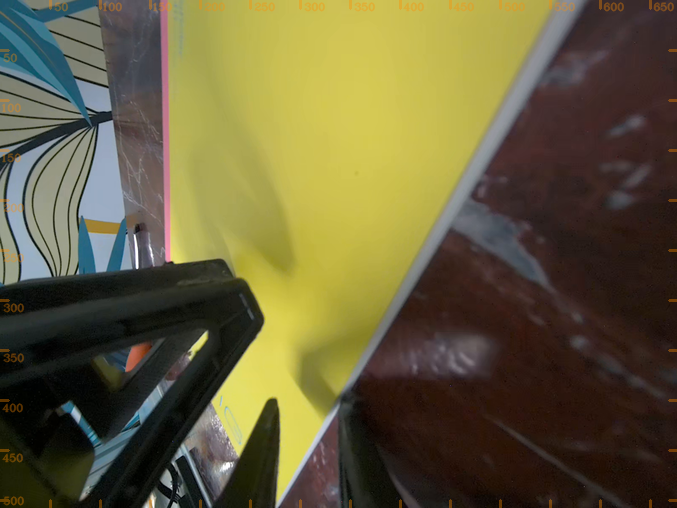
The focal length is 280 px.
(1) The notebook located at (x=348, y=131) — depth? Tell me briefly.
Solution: The notebook located at (x=348, y=131) lies at roughly 6.9 cm from the camera.
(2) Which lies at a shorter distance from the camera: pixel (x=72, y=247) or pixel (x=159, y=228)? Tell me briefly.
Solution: Checking pixel (x=72, y=247) against pixel (x=159, y=228), the one with less depth is pixel (x=159, y=228).
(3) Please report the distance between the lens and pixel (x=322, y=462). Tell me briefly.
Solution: The distance between the lens and pixel (x=322, y=462) is 11.3 cm.
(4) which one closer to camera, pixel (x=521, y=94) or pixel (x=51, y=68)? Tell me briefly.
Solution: Looking at pixel (x=521, y=94) and pixel (x=51, y=68), the camera sits closer to pixel (x=521, y=94).
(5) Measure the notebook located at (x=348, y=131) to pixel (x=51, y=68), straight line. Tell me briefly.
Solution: The estimated distance from pixel (x=51, y=68) to the notebook located at (x=348, y=131) is 33.5 cm.
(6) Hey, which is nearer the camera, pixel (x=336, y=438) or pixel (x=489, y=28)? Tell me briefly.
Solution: Between pixel (x=336, y=438) and pixel (x=489, y=28), the one that comes first in depth is pixel (x=489, y=28).
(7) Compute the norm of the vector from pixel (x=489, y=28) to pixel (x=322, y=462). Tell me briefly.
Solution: As the crow flies, pixel (x=489, y=28) to pixel (x=322, y=462) is 13.2 cm.
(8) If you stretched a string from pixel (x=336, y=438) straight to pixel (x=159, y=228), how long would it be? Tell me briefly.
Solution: The estimated distance from pixel (x=159, y=228) to pixel (x=336, y=438) is 18.4 cm.
